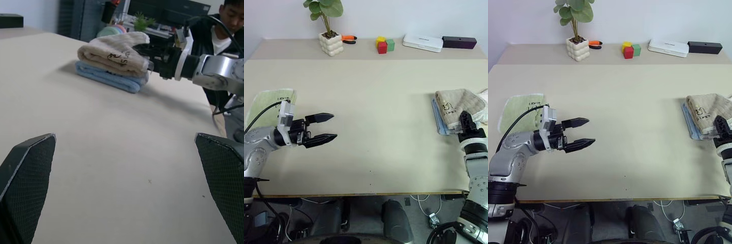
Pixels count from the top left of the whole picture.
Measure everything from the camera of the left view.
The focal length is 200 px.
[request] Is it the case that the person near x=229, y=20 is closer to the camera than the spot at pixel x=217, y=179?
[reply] No.
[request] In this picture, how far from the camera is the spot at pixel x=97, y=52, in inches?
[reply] The camera is 17 in from the spot at pixel x=97, y=52.
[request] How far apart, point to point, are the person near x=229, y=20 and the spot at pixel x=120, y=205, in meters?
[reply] That's roughly 1.08 m.
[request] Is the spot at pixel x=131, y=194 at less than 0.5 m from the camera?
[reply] Yes.
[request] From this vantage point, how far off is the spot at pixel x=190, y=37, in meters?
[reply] The spot at pixel x=190, y=37 sits about 0.41 m away.
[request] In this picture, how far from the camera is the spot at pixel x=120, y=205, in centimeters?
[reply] The spot at pixel x=120, y=205 sits about 17 cm away.
